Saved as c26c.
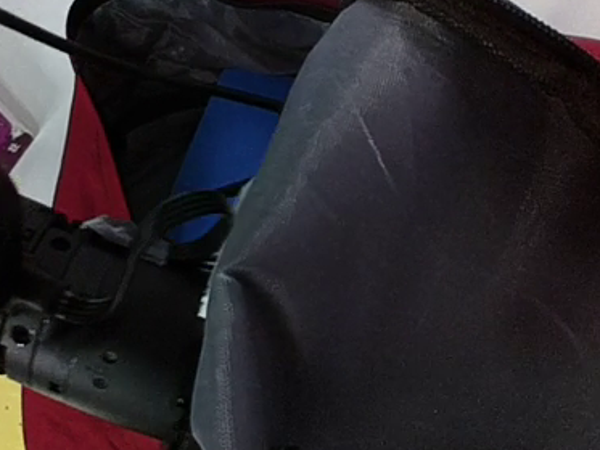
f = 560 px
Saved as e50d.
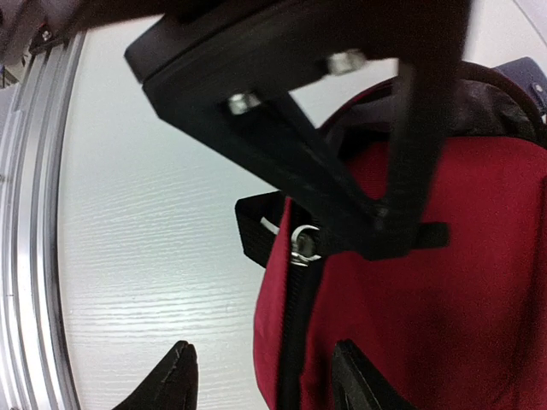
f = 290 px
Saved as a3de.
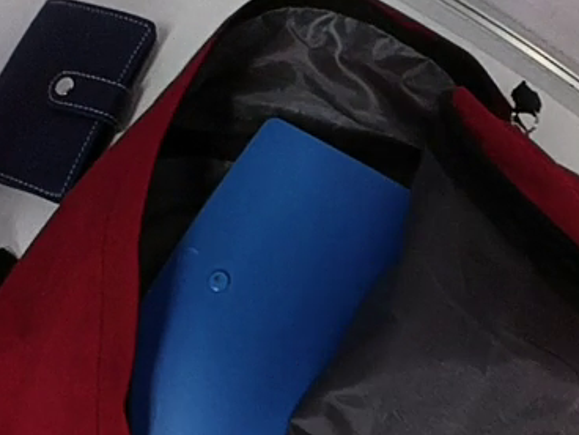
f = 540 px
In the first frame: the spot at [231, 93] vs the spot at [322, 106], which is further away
The spot at [231, 93], I'd say.

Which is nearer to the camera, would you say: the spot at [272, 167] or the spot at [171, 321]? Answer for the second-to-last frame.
Should be the spot at [272, 167].

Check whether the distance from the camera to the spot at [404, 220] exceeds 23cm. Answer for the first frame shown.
No.

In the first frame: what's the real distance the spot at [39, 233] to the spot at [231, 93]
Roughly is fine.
Estimated: 15cm.

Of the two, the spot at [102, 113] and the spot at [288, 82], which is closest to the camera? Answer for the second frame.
Closer: the spot at [288, 82]

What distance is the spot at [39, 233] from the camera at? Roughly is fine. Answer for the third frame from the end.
14cm or so.

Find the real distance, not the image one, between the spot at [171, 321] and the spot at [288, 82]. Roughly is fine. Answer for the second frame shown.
roughly 21cm

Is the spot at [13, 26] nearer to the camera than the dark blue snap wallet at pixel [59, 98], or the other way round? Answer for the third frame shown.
The dark blue snap wallet at pixel [59, 98].

